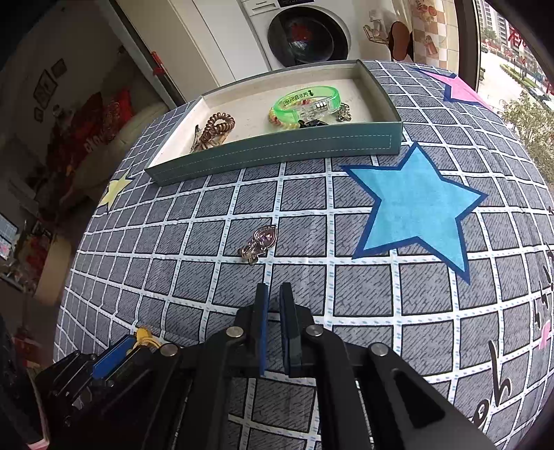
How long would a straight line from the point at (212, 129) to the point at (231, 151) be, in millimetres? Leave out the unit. 91
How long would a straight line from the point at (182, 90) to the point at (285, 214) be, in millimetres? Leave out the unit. 1189
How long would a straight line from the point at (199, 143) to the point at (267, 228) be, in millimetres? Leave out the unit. 168
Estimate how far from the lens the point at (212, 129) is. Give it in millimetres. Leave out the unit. 247
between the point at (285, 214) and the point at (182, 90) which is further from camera point at (182, 90)
